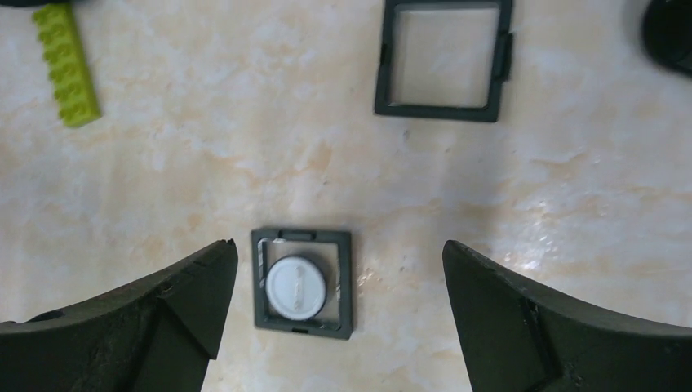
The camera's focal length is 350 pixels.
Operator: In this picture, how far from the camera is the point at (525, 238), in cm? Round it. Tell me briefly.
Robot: Around 20 cm.
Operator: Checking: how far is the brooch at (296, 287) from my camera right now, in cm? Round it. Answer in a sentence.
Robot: I'd estimate 23 cm.
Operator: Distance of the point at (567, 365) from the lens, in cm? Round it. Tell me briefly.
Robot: 7 cm or so.
